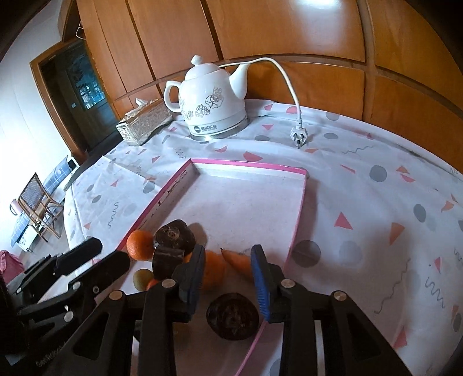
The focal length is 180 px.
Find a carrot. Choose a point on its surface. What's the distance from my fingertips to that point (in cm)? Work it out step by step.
Where the fingertips would meet: at (228, 251), depth ≈ 12.9 cm
Carrot: at (237, 260), depth ≈ 15.9 cm
Ahead = object depth - fingertip depth = 15.9 - 12.9 = 3.0 cm
Right of the fingertips ≈ 0.8 cm
Down from the fingertips ≈ 1.7 cm
Distance = sqrt(ahead^2 + right^2 + down^2) = sqrt(3.0^2 + 0.8^2 + 1.7^2) = 3.5 cm
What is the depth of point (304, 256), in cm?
16.4
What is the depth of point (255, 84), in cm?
38.9
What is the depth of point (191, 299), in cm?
7.0
